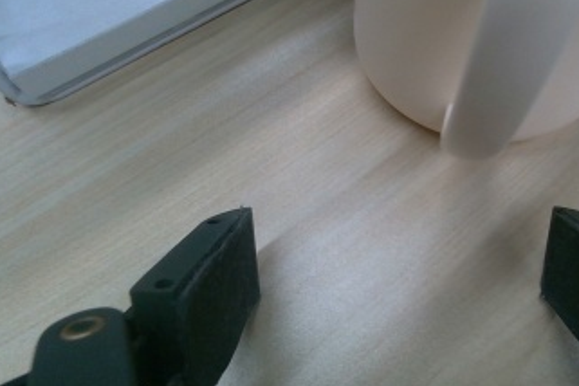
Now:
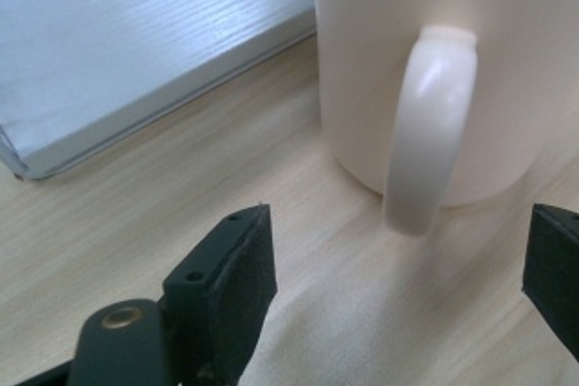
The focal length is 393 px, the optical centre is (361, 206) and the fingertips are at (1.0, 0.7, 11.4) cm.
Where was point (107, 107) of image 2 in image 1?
[109, 22]
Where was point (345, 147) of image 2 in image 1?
[385, 73]
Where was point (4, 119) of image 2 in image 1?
out of view
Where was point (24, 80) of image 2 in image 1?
out of view
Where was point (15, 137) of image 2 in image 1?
[2, 54]
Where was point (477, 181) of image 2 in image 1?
[539, 114]
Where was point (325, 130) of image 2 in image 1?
[360, 56]
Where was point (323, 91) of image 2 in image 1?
[357, 13]
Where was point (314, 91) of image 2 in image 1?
[346, 13]
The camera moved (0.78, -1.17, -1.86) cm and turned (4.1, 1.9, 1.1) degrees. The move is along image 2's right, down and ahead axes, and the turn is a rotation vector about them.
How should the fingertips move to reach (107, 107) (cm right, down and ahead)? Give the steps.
In image 1: (109, 22)
Lens distortion: small
With the camera's turn undone = (109, 22) rotated by (-4.1, -1.9, -1.1) degrees = (95, 57)
Shift in y = 57 - 107 = -50 px
Pixels from centre = 57 - 206 = -149 px
Depth = (focal length × move down - pixels from centre × move ahead) / shift = (393 × (-1.17) - (-149) × (-1.86)) / (-50) = (-459.81 - 277.14) / (-50) = -736.95 / (-50) = 14.7 cm
Right of the camera = (x - centre x) × depth / focal length = (107 - 361) × 14.7 / 393 = -9.5 cm
Down from the camera = (y - centre y) × depth / focal length = (107 - 206) × 14.7 / 393 = -3.7 cm
Offset = (right, down, depth) - fingertips = (-9.5, -3.7, 14.7) - (1.0, 0.7, 11.4) = (-10.5, -4.4, 3.3) cm
Between the fingers? no
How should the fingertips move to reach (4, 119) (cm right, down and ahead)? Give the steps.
In image 1: out of view, so can't triangulate
Estimated depth ≈ 14.0 cm
Right of the camera = (x - centre x) × depth / focal length = (4 - 361) × 14.0 / 393 = -12.7 cm
Down from the camera = (y - centre y) × depth / focal length = (119 - 206) × 14.0 / 393 = -3.1 cm
Offset = (right, down, depth) - fingertips = (-12.7, -3.1, 14.0) - (1.0, 0.7, 11.4) = (-13.7, -3.8, 2.6) cm
Between the fingers? no
